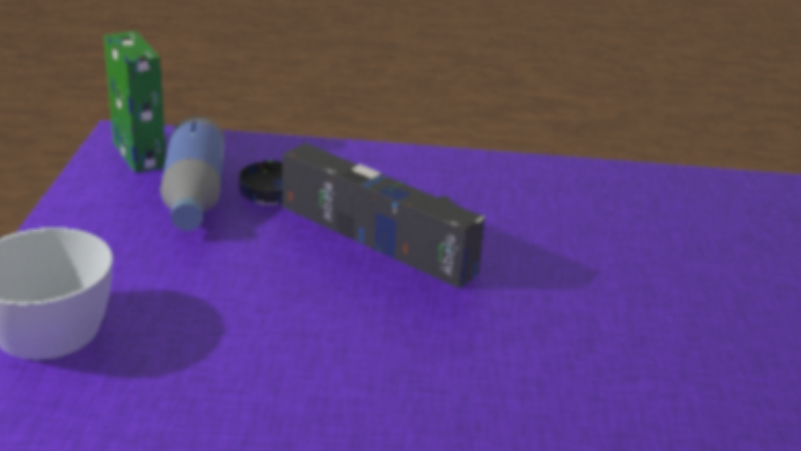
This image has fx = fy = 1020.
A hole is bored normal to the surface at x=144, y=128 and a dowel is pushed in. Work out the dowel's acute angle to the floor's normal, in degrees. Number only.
90
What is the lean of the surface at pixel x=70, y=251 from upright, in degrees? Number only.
9
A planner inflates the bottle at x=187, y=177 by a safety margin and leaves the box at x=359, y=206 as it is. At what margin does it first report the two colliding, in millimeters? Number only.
64
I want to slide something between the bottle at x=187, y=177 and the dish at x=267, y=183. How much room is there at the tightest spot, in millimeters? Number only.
18
